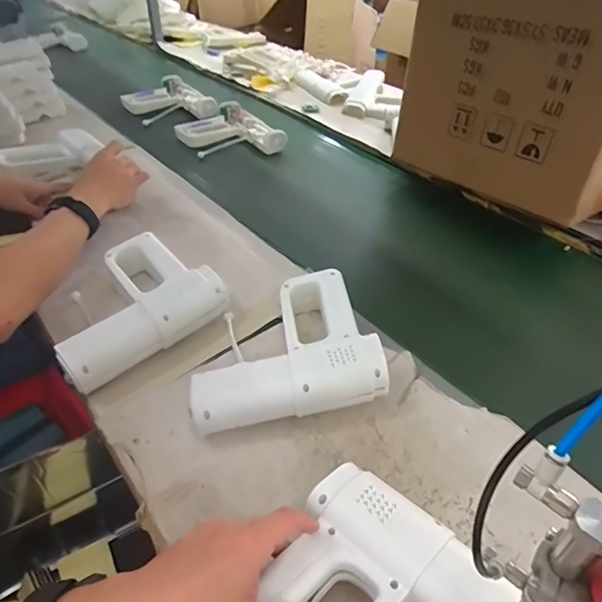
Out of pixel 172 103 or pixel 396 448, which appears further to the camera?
pixel 172 103

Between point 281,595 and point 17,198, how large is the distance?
81.2 centimetres

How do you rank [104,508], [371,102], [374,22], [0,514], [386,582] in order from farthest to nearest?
1. [374,22]
2. [371,102]
3. [104,508]
4. [0,514]
5. [386,582]

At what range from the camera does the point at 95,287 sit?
73.4 centimetres

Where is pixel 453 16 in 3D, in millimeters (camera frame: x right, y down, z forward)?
(248, -464, 760)

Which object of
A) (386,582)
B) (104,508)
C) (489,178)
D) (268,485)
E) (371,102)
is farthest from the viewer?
(371,102)

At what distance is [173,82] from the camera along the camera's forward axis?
56.10 inches

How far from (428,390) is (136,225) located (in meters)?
0.554

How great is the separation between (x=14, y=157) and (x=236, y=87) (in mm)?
907

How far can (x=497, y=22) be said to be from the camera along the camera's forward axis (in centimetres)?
71.5

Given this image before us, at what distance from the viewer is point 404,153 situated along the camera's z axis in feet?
3.101

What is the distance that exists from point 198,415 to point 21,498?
0.699 meters

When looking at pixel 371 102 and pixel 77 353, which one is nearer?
pixel 77 353

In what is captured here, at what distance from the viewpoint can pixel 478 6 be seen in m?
0.713

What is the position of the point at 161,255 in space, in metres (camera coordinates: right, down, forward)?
(-0.222, -0.072, 0.739)

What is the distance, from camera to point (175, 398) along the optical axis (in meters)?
0.542

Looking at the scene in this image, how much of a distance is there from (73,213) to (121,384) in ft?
0.895

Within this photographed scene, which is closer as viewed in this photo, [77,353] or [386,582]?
[386,582]

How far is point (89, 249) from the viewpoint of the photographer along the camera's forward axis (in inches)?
28.87

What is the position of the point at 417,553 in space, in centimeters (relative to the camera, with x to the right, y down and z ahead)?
(8.9, 19.2, 35.4)

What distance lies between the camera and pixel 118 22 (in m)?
2.355

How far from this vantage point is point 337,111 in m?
1.291

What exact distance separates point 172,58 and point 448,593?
7.424ft
